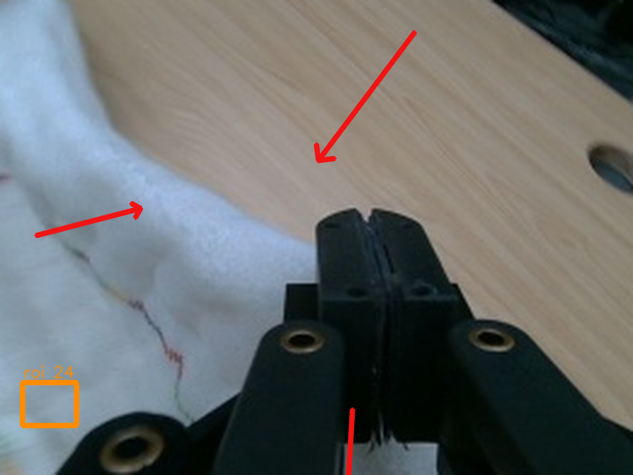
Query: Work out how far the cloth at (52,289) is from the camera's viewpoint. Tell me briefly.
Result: 22.3 cm from the camera.
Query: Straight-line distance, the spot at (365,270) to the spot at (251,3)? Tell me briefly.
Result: About 34.8 cm, straight-line.
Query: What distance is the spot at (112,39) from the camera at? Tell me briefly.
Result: Around 32.2 cm.
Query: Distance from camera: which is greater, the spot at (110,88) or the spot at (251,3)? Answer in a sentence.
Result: The spot at (251,3) is the more distant one.
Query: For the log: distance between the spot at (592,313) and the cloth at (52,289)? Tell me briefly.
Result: Roughly 26.7 cm.
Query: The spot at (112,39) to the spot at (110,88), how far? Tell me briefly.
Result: Approximately 4.6 cm.
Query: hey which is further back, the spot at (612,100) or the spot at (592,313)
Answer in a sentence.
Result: I think the spot at (612,100).
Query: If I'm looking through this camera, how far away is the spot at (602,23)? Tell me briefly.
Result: Roughly 195.8 cm.
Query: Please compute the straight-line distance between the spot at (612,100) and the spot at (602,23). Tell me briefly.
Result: Approximately 190.2 cm.
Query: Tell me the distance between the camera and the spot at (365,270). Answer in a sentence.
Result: I'd say 8.5 cm.
